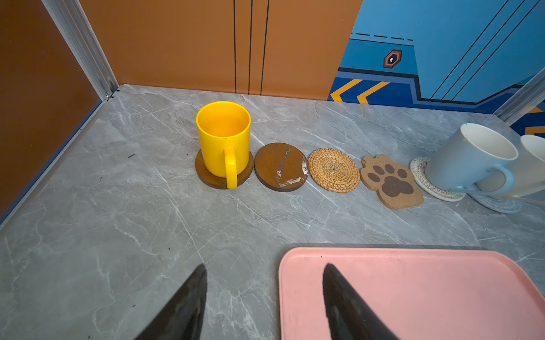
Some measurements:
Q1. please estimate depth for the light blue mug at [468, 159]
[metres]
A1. 0.319 metres

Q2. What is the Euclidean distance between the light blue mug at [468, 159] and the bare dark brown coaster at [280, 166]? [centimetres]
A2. 31.5 centimetres

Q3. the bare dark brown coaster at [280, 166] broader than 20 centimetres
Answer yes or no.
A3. no

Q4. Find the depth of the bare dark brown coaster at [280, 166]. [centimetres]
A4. 37.1 centimetres

